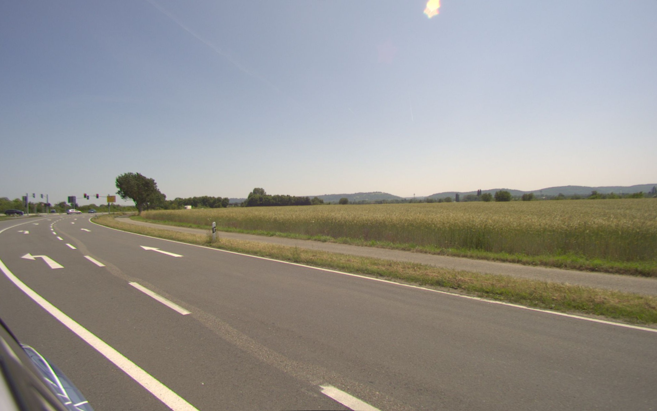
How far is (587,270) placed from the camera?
884 cm

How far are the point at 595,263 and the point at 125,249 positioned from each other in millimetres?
16070

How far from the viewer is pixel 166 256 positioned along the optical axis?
1182 cm

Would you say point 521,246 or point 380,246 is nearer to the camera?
point 521,246

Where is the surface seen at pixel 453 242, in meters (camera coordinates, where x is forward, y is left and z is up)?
(13.66, -5.21, -1.47)

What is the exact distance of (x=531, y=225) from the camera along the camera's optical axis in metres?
11.8

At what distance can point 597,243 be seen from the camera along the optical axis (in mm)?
10348

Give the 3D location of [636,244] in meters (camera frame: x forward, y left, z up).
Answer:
(9.81, -9.01, -1.11)

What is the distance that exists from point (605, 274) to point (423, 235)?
283 inches

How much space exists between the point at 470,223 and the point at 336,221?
7.69 m

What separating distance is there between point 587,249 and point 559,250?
776mm

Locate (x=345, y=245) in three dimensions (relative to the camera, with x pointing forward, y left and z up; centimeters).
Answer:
(1550, -101, -183)

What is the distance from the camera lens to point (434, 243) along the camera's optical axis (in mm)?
14334

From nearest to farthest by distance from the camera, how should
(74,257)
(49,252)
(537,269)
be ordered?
(537,269)
(74,257)
(49,252)

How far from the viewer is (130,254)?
478 inches

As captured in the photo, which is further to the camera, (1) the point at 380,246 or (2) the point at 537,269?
(1) the point at 380,246

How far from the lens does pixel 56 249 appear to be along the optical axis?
46.8ft

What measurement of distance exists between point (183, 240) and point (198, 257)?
22.2 feet

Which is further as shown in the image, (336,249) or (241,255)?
(336,249)

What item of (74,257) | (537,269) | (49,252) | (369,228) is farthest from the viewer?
(369,228)

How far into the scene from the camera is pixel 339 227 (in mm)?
19350

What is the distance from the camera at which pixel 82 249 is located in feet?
46.1

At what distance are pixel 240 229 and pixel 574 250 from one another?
21457 millimetres
